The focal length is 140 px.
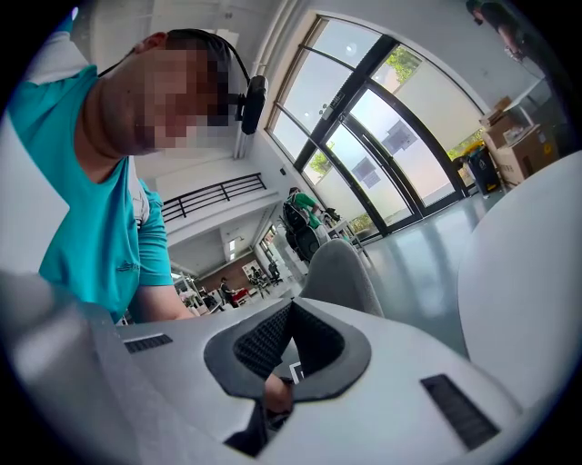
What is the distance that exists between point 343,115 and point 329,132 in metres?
0.428

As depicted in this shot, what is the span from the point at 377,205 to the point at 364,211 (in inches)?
12.97

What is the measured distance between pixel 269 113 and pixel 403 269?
461.9cm

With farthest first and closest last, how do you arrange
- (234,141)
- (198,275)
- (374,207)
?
(198,275), (234,141), (374,207)

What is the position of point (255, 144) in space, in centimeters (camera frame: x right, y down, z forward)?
(-121.8, -272.7, 387.9)

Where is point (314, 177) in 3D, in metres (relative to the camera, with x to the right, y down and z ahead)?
(0.514, -1.319, 3.272)

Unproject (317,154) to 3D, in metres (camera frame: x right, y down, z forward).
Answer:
(0.556, -1.735, 2.894)

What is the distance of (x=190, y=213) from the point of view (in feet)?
10.004

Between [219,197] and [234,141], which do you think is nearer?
[219,197]

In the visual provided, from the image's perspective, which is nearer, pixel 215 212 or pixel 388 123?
pixel 388 123

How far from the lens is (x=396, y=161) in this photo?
5.852 feet

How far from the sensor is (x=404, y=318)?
69.7 centimetres

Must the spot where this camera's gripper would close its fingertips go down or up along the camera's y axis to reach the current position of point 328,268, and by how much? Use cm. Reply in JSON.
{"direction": "down", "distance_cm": 6.9}

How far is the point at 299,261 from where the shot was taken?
155.96 inches

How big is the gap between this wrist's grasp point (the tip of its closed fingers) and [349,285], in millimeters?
283

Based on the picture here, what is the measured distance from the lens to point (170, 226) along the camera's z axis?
2525 millimetres

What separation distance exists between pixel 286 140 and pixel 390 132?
2614 millimetres

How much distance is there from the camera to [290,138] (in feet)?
10.690

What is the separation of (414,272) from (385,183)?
5.494ft

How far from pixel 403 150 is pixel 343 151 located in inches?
43.77

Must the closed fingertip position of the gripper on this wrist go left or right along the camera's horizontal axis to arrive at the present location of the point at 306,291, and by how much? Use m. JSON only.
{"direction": "right", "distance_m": 0.060}

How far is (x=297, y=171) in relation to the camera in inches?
135.54

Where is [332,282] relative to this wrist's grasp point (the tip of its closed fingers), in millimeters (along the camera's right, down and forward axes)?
(129, 112, 302)

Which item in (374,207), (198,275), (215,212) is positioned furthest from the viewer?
(198,275)

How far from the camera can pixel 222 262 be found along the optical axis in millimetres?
6475

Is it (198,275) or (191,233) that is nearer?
(191,233)

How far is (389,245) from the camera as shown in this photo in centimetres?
194.6
